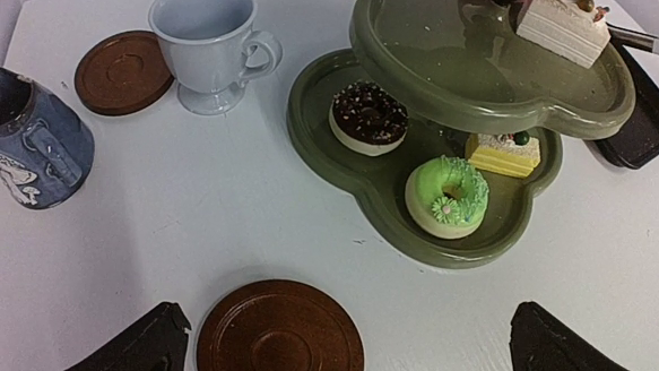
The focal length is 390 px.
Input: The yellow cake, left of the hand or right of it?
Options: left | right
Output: right
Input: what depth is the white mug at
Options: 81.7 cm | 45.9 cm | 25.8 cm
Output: 25.8 cm
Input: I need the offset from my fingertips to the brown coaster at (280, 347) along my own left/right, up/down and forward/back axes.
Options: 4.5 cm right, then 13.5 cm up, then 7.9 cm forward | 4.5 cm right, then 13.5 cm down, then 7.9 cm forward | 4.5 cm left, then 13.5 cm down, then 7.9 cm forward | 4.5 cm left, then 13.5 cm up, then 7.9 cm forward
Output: 4.5 cm left, then 13.5 cm down, then 7.9 cm forward
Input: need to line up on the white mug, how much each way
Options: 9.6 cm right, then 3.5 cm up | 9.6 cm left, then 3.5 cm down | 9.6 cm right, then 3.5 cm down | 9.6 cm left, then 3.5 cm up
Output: 9.6 cm left, then 3.5 cm up
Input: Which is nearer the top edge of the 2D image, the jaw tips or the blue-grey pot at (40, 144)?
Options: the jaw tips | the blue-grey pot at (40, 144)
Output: the blue-grey pot at (40, 144)
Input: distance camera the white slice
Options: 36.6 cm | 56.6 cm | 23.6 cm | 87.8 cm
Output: 23.6 cm
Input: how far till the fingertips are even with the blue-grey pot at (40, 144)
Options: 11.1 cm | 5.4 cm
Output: 11.1 cm
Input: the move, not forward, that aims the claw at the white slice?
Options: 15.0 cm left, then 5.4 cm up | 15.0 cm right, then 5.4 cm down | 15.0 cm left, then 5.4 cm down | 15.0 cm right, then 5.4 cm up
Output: 15.0 cm right, then 5.4 cm up
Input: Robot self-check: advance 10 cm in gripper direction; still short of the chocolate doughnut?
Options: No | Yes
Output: Yes
